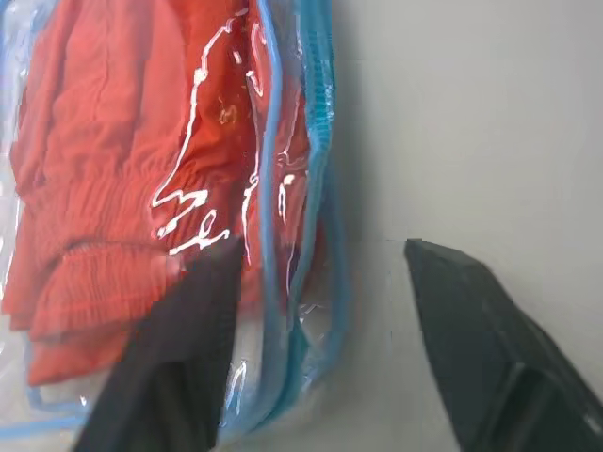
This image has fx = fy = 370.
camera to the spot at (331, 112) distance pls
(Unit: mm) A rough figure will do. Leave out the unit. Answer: 110
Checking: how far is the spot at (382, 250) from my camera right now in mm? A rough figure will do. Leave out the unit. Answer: 117
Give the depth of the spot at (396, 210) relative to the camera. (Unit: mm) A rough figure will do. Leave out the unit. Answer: 118
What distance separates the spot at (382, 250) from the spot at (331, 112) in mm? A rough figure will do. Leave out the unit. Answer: 45
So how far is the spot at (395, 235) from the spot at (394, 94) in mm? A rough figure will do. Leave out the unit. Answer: 49
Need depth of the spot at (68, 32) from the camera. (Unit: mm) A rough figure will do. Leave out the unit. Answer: 151
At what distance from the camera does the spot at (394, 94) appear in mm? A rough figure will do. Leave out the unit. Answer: 126
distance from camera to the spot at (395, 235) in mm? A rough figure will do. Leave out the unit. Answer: 116
